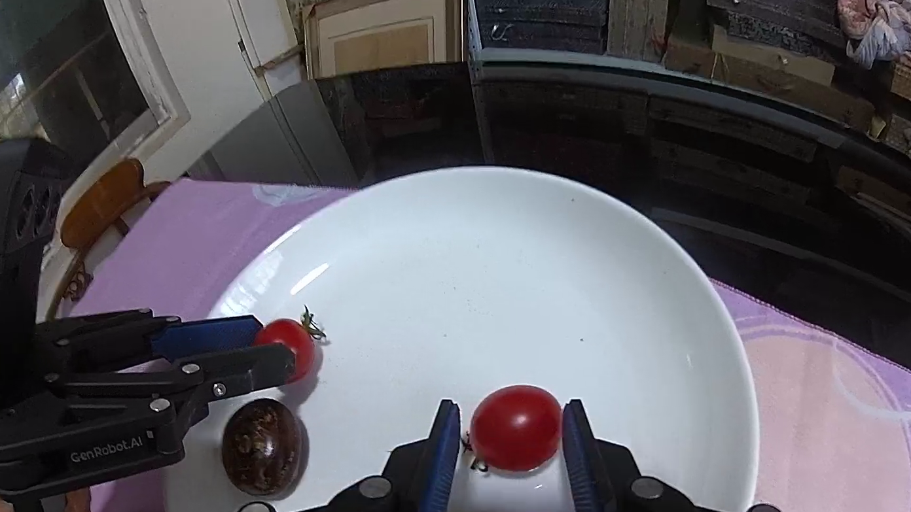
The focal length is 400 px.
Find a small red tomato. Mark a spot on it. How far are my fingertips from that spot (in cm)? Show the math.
Where the fingertips would meet: at (512, 425), depth ≈ 12.9 cm
Small red tomato: at (517, 424), depth ≈ 12.2 cm
Forward = object depth − fingertip depth = 12.2 − 12.9 = -0.7 cm
Right of the fingertips ≈ 0.1 cm
Down from the fingertips ≈ -0.2 cm
Distance = √(forward² + right² + down²) = √((-0.7)² + 0.1² + (-0.2)²) = 0.7 cm
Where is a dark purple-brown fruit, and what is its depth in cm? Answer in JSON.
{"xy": [262, 442], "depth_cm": 13.6}
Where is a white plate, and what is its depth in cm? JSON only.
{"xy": [466, 282], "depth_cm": 19.9}
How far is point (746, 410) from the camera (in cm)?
11.9
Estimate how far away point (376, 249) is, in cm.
21.3
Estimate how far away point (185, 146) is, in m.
0.900
